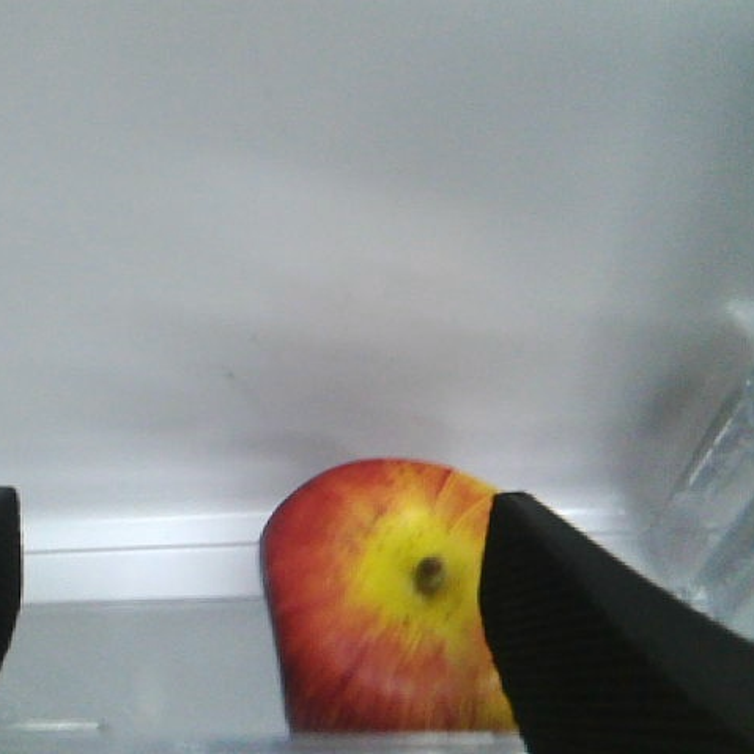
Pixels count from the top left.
[request] What's the left-right separation from the fingertips to the small round red-and-yellow apple @ (386, 603)?
[reply] Right by 2.6 cm
[request] How far ahead of your fingertips is the small round red-and-yellow apple @ (386, 603), counting only the way the gripper faces?
[reply] 3.5 cm
[request] In the wrist-mounted camera's picture, how far above or below the tool's aim does the small round red-and-yellow apple @ (386, 603) appear?
[reply] Down by 3.9 cm
